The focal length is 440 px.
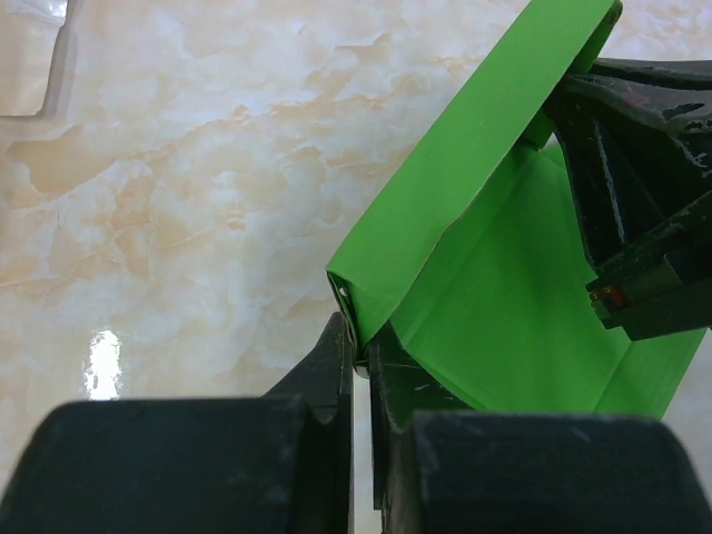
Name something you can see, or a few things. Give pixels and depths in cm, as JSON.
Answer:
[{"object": "paper box", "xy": [501, 302], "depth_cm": 19.2}]

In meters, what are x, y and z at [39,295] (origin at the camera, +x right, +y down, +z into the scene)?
(-0.131, 0.011, 0.175)

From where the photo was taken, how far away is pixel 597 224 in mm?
153

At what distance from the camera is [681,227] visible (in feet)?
0.358

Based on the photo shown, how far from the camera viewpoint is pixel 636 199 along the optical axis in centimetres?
13.5

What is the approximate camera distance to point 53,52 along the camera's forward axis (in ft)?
0.629

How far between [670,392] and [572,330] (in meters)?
0.055

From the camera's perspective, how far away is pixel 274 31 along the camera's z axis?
20.6cm

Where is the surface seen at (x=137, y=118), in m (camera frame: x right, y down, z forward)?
(-0.100, -0.066, 0.191)

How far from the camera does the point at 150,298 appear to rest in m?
0.180

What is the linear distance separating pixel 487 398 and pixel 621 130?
11.4 cm

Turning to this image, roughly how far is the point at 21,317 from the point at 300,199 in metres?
0.123

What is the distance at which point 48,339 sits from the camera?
0.172m

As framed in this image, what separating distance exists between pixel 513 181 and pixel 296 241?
0.104 meters

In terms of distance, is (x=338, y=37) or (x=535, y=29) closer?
(x=535, y=29)

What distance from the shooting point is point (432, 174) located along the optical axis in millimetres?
119

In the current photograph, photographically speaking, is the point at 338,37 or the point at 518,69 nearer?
the point at 518,69

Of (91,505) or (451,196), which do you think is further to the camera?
(451,196)
